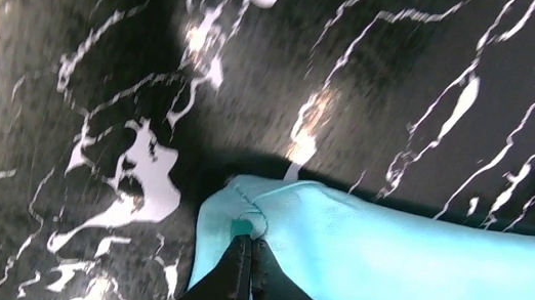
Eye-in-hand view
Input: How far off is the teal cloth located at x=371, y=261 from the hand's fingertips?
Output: 71 mm, roughly.
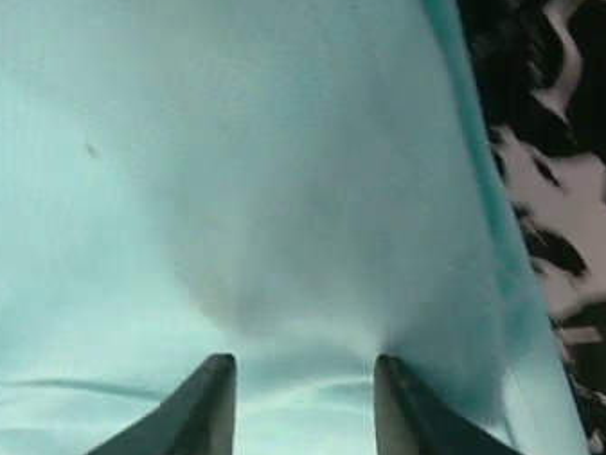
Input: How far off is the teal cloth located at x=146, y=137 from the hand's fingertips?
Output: 58 mm, roughly.
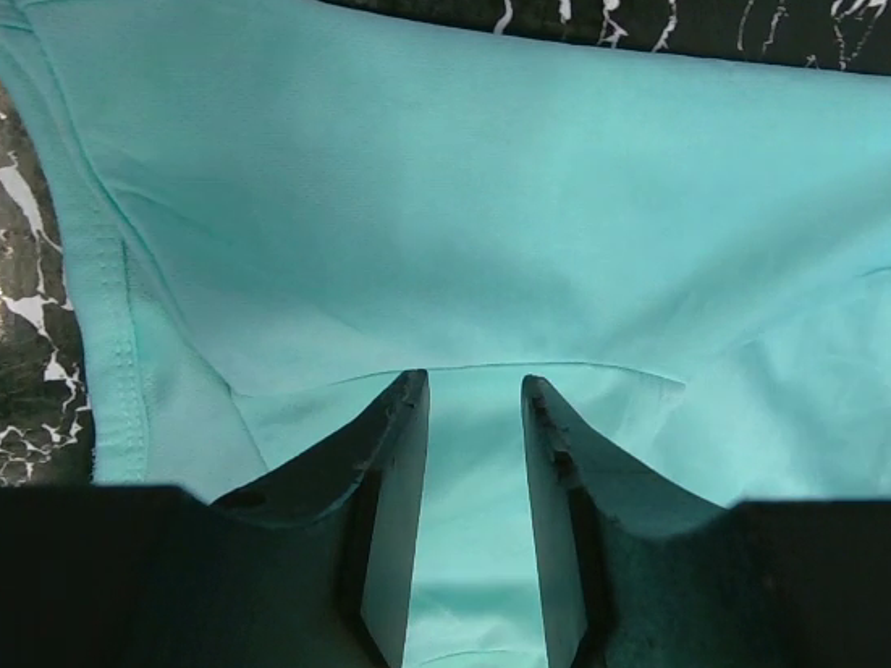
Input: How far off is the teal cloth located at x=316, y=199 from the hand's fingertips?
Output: 76 mm, roughly.
